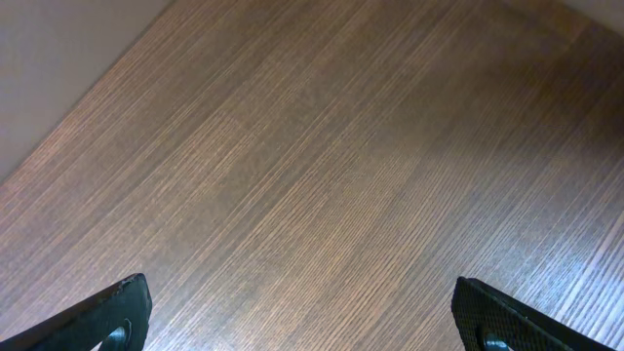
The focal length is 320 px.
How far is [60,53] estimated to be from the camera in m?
0.30

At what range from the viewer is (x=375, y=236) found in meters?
0.30

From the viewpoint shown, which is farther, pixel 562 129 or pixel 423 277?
pixel 562 129

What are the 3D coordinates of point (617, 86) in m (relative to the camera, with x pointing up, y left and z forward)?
(0.089, -0.312, 0.318)

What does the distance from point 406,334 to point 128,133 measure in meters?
0.35

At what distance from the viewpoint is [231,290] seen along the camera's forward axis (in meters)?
0.30

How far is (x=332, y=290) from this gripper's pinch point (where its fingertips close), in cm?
21.3

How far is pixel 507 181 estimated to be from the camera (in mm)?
305

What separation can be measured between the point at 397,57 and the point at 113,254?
0.36 meters

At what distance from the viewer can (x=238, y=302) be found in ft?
0.97

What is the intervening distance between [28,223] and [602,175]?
0.58 metres

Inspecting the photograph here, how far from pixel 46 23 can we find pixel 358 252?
1.145 ft

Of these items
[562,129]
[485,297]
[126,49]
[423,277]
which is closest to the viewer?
[485,297]

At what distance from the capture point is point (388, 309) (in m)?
0.29

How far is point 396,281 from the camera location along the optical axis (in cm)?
29.2

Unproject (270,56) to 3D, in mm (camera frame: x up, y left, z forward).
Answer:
(132, 43, 351)

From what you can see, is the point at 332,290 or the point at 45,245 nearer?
the point at 332,290

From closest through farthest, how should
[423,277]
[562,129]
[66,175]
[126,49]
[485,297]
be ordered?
[485,297] < [423,277] < [562,129] < [66,175] < [126,49]

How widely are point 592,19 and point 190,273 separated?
0.49 m

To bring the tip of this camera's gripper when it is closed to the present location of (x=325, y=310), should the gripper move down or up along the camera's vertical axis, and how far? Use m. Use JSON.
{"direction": "down", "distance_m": 0.090}

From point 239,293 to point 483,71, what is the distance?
0.34 metres

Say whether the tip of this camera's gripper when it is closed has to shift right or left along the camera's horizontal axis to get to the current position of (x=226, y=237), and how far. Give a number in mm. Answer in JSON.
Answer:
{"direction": "left", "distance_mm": 81}

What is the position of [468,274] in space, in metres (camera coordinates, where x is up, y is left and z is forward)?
(-0.092, -0.146, 0.289)

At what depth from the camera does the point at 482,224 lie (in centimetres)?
29.8

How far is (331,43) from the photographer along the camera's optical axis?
35.0 centimetres

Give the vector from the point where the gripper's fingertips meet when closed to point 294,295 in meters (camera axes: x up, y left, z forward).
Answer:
(-0.079, 0.013, 0.200)
